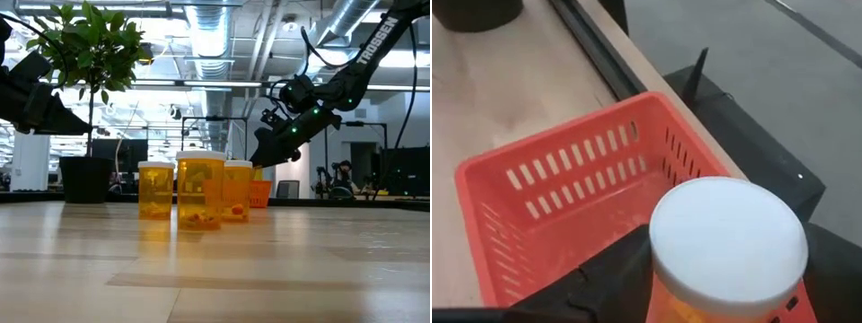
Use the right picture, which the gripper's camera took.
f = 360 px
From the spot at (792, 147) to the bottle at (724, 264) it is 1.33 metres.
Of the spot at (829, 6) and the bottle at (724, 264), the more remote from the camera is the spot at (829, 6).
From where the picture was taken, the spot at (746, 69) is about 1.63 metres away.
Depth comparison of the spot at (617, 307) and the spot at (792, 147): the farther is the spot at (792, 147).
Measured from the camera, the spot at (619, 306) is 0.07 metres away.
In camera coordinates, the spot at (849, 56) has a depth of 1.64 metres.
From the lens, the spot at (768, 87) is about 1.54 metres away.
